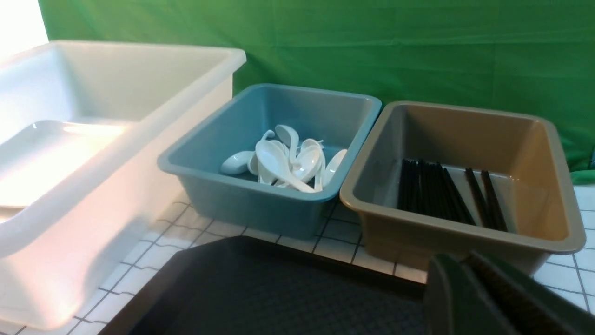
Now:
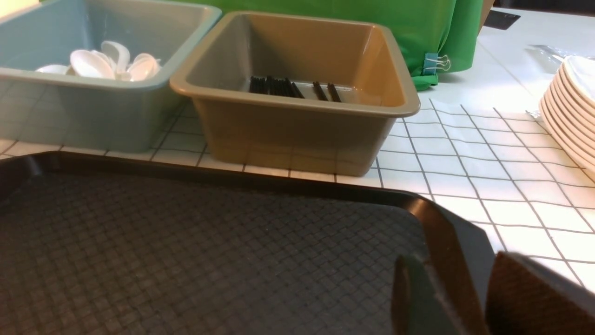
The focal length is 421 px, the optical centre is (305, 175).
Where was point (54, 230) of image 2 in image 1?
[242, 313]
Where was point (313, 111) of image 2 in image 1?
[469, 238]
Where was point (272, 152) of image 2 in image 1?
[423, 258]
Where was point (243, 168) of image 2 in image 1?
[394, 269]
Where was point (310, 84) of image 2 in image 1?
[463, 170]
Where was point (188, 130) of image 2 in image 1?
[346, 219]
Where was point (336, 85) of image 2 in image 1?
[491, 173]
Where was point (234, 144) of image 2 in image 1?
[388, 247]
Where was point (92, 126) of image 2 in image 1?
[273, 218]
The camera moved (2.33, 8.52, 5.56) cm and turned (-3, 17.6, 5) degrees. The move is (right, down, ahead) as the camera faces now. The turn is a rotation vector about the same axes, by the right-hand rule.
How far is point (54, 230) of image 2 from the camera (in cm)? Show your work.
Match in image 1: (242, 313)
Lens distortion: small
Without the rotation = (242, 313) rotated by (3, -17.6, -5) degrees = (114, 312)
Shift in y = 312 - 230 = 82 px
Pixels from centre = 312 - 175 = 137 px
Depth = (focal length * move down - pixels from centre * move ahead) / shift = (421 * 8.52 - 137 * 5.56) / 82 = (3586.92 - 761.72) / 82 = 2825.2 / 82 = 34.5 cm
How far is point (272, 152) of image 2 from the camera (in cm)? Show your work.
Match in image 1: (423, 258)
Lens distortion: small
Without the rotation = (423, 258) rotated by (3, -17.6, -5) degrees = (296, 228)
Shift in y = 228 - 152 = 76 px
Pixels from centre = 228 - 175 = 53 px
Depth = (focal length * move down - pixels from centre * move ahead) / shift = (421 * 8.52 - 53 * 5.56) / 76 = (3586.92 - 294.68) / 76 = 3292.24 / 76 = 43.3 cm
